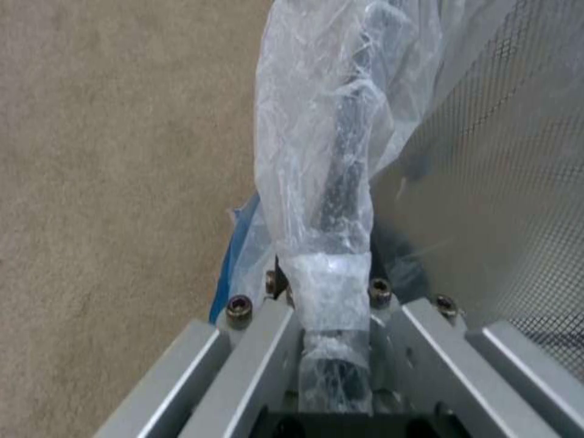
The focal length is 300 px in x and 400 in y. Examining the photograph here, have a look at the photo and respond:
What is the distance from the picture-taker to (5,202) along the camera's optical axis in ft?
1.237

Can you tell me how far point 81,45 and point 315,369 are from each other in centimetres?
57.1

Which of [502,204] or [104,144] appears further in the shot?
[104,144]

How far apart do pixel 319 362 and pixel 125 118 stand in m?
0.448

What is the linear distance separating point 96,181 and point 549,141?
47.2 centimetres

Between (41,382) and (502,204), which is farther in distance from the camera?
(41,382)

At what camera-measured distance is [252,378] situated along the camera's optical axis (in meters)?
0.068

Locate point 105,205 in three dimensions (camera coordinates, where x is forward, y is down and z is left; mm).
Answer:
(385, -15, 249)

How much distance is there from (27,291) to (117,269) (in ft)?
0.330

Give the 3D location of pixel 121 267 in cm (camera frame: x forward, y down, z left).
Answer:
(36.1, 4.2, 21.2)

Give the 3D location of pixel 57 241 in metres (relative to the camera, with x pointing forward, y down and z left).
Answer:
(0.366, 0.019, 0.297)

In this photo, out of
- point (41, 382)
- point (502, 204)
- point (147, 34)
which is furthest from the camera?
point (147, 34)

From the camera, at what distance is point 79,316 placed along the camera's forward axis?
1.113ft

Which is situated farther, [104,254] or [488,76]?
[104,254]

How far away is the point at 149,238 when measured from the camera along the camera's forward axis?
1.231 feet

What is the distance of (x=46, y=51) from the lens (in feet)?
1.514

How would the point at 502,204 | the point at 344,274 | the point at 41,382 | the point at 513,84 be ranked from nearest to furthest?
1. the point at 344,274
2. the point at 513,84
3. the point at 502,204
4. the point at 41,382

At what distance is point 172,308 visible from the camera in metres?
0.350

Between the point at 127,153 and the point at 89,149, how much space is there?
0.174 ft

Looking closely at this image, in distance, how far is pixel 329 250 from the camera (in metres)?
0.096

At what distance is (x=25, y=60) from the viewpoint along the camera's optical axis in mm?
453

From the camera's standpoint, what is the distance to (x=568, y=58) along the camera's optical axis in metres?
0.155

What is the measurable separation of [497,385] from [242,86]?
18.06 inches
